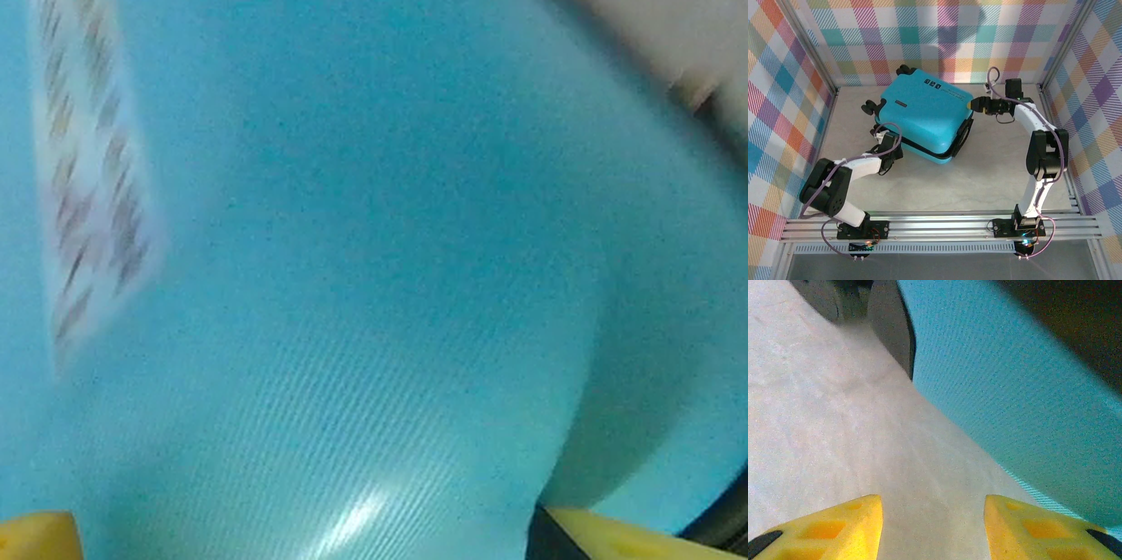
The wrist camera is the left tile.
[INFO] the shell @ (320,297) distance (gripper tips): 3.3 cm.
